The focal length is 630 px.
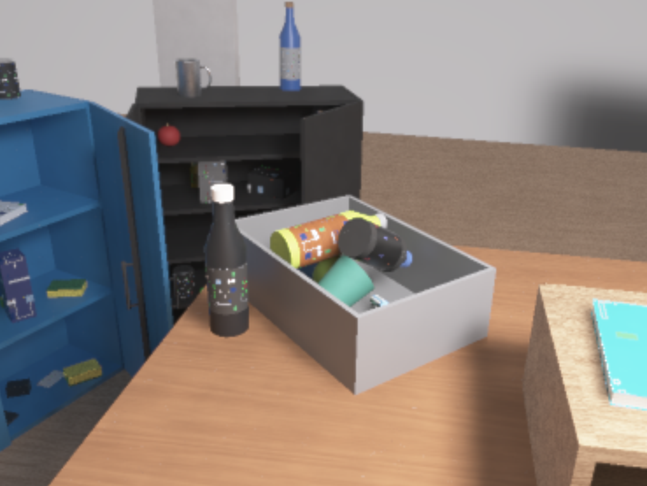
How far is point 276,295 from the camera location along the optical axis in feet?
3.23

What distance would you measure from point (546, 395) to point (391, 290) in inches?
17.78

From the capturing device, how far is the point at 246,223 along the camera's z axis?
3.620 ft

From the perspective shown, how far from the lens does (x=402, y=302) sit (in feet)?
2.75

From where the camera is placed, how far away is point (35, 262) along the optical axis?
225.3 centimetres

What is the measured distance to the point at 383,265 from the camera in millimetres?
997

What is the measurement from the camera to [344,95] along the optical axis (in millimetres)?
2255

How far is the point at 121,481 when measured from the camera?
28.24 inches

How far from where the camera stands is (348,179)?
2.22 m

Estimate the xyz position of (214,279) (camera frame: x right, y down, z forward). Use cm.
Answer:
(-15.7, 5.4, 94.3)

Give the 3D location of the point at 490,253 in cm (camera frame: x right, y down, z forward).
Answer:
(34.2, 2.2, 126.4)

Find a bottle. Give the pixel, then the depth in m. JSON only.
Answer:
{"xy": [314, 239], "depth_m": 0.991}
